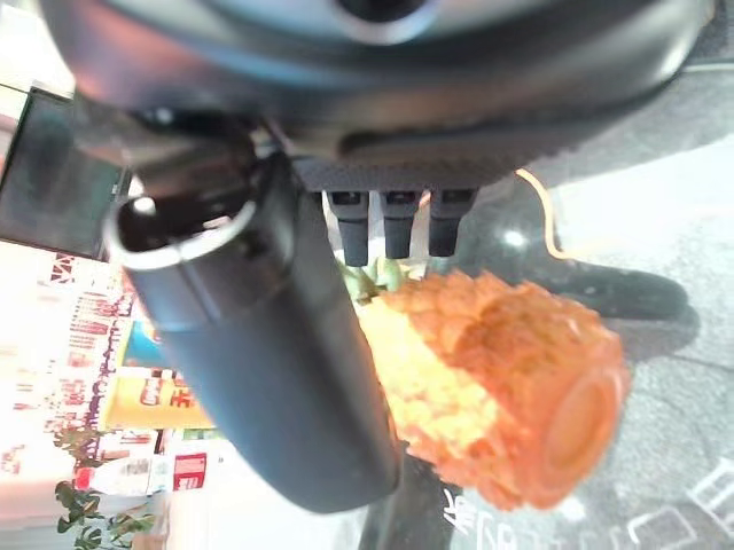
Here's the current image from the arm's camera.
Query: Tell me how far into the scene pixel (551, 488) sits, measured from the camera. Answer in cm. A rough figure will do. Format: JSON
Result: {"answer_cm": 13}
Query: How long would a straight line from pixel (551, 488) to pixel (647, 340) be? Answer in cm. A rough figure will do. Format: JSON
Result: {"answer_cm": 9}
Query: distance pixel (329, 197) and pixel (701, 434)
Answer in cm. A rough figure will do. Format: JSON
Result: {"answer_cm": 18}
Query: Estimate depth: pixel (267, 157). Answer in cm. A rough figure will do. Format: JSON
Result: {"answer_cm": 6}
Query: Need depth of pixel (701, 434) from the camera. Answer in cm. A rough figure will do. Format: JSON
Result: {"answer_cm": 14}
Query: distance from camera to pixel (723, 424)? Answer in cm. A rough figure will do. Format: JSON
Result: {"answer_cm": 14}
